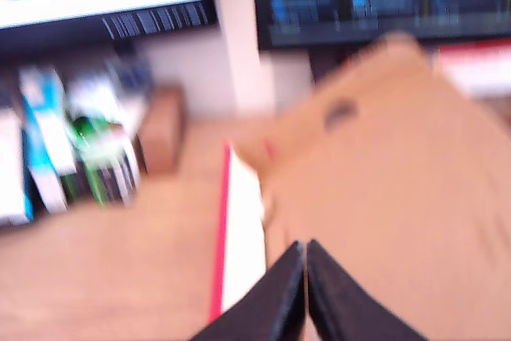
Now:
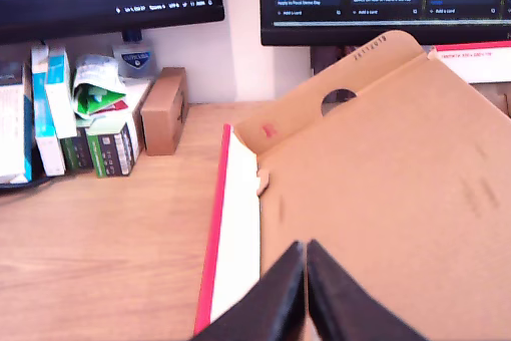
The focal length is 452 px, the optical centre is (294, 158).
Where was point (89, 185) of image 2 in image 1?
[91, 219]
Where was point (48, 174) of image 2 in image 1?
[50, 212]
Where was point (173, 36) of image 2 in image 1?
[168, 51]
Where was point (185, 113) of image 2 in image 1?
[184, 132]
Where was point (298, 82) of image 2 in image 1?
[299, 93]
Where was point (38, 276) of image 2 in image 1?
[42, 326]
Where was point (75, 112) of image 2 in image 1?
[72, 144]
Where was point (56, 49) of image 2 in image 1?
[47, 73]
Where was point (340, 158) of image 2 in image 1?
[345, 185]
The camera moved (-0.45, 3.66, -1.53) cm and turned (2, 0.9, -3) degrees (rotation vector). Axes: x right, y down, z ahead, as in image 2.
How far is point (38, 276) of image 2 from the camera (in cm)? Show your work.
In image 1: (42, 326)
Lens distortion: small
Corrected for the turn = (42, 326) rotated by (-2, -0.9, 3) degrees = (20, 332)
Parallax in y = 332 - 276 = 56 px
Pixels from centre = 332 - 158 = 174 px
Depth = (focal length * move down - pixels from centre * move ahead) / parallax = (452 * 3.66 - 174 * (-1.53)) / 56 = (1654.32 - (-266.22)) / 56 = 1920.54 / 56 = 34.3 cm
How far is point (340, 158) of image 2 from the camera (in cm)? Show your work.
In image 1: (345, 185)
Lens distortion: small
Corrected for the turn = (345, 185) rotated by (-2, -0.9, 3) degrees = (336, 203)
Parallax in y = 203 - 158 = 45 px
Pixels from centre = 203 - 158 = 45 px
Depth = (focal length * move down - pixels from centre * move ahead) / parallax = (452 * 3.66 - 45 * (-1.53)) / 45 = (1654.32 - (-68.85)) / 45 = 1723.17 / 45 = 38.3 cm
